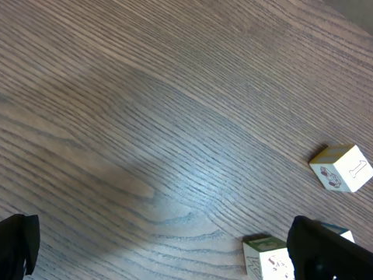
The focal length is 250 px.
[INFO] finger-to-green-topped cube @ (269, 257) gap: 15 centimeters
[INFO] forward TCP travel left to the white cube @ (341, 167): 11 centimeters
